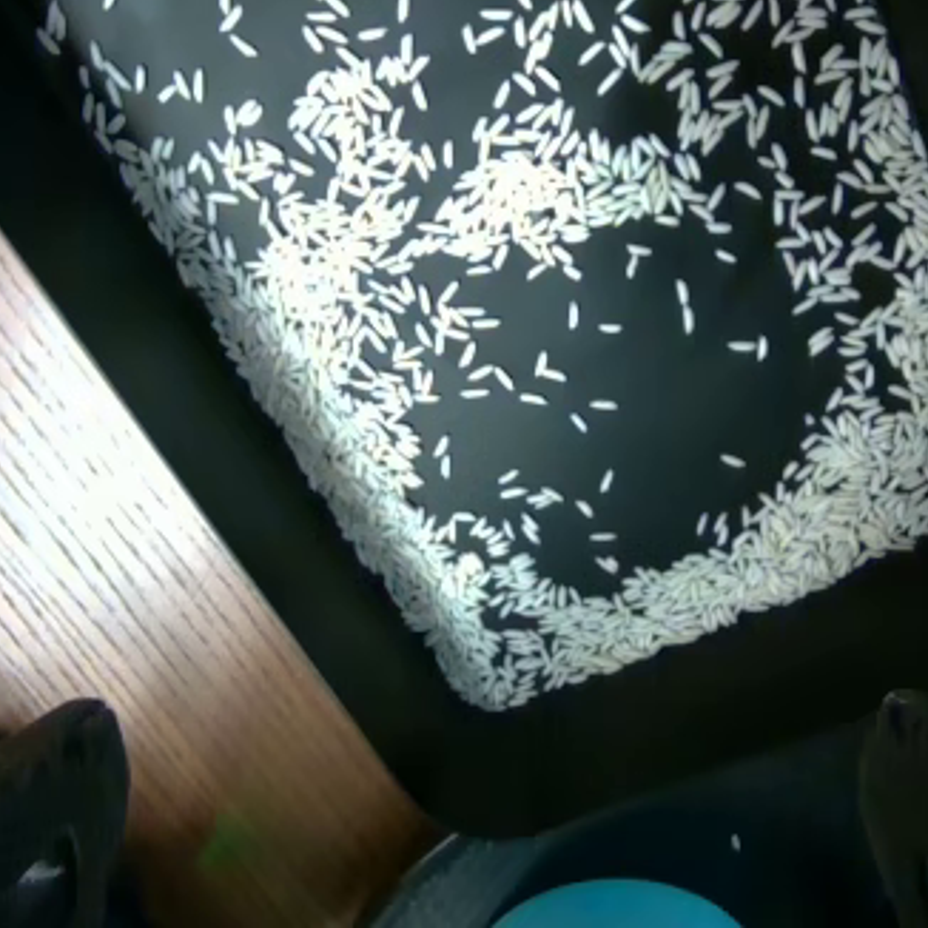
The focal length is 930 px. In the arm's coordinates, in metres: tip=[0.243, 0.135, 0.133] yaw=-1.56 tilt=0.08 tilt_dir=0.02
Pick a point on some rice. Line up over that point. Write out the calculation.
Rice: at (573, 274)
Spot straight below the gripper: (497, 346)
Offset right in the picture ≈ 0.018 m
Offset up in the picture ≈ 0.019 m
Picture right, in the arm's axes = (cos(yaw), sin(yaw)) = (cos(-1.56), sin(-1.56)) = (0.011, -1.000)
Picture up, in the arm's axes = (-sin(yaw), cos(yaw)) = (1.000, 0.011)
Move = offset right × picture right + offset up × picture up = 0.018 × (0.011, -1.000) + 0.019 × (1.000, 0.011) = (0.019, -0.018) m
Goal = tip + move = (0.243, 0.135) + (0.019, -0.018) = (0.262, 0.117) m
Distance to move = √(0.019² + (-0.018)²) = 0.026 m
Lined up already (within 0.02 m)? 0.026 ≥ 0.02, so no
